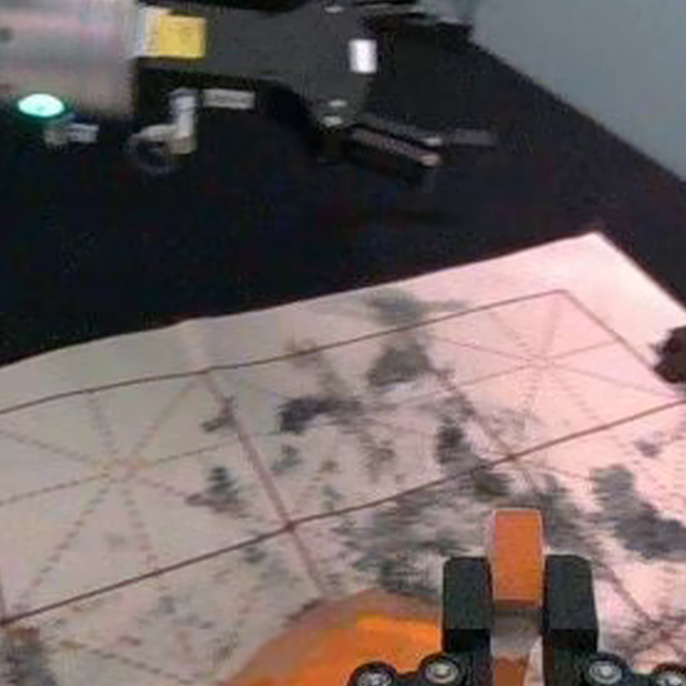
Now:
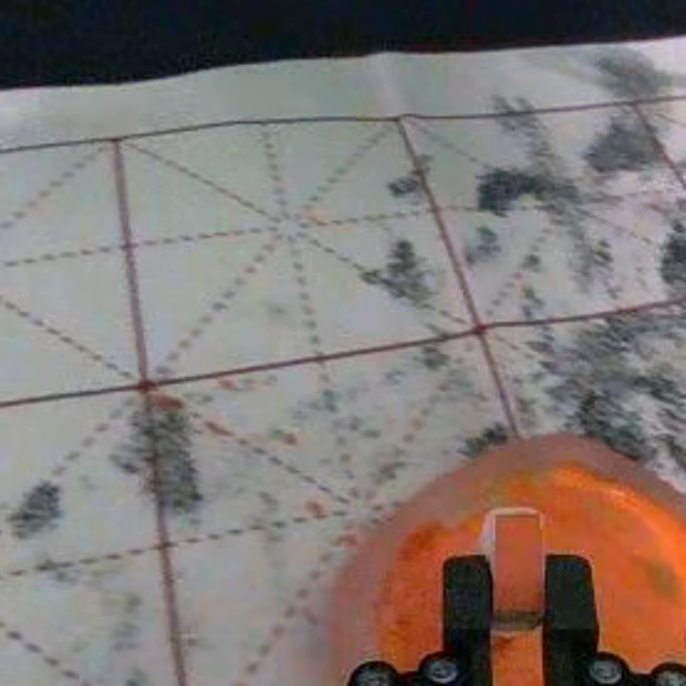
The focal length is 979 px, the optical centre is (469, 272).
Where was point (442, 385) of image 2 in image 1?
[262, 575]
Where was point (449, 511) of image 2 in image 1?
[279, 670]
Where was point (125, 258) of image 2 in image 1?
out of view
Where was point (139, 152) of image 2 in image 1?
out of view
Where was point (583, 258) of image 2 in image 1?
[371, 456]
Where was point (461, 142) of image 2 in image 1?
[260, 382]
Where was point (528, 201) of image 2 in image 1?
[321, 420]
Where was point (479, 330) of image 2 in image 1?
[290, 527]
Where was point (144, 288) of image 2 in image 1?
out of view
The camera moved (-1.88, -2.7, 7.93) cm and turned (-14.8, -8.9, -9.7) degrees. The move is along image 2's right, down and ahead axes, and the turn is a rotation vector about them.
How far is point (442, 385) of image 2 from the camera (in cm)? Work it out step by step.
Match in image 1: (262, 575)
Lens distortion: small
With the camera's turn undone = (262, 575) rotated by (14.8, 8.9, 9.7) degrees = (398, 286)
Parallax in y = 286 - 385 = -99 px
Pixels from centre = 286 - 272 = 14 px
Depth = (focal length · move down - pixels from centre · move ahead) / parallax = (979 · (-2.7) - 14 · 7.93) / (-99) = (-2643.3 - 111.02) / (-99) = -2754.32 / (-99) = 27.8 cm
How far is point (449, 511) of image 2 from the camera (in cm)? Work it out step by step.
Match in image 1: (279, 670)
Lens distortion: small
With the camera's turn undone = (279, 670) rotated by (14.8, 8.9, 9.7) degrees = (402, 372)
Parallax in y = 372 - 511 = -139 px
Pixels from centre = 372 - 272 = 100 px
Depth = (focal length · move down - pixels from centre · move ahead) / parallax = (979 · (-2.7) - 100 · 7.93) / (-139) = (-2643.3 - 793) / (-139) = -3436.3 / (-139) = 24.7 cm
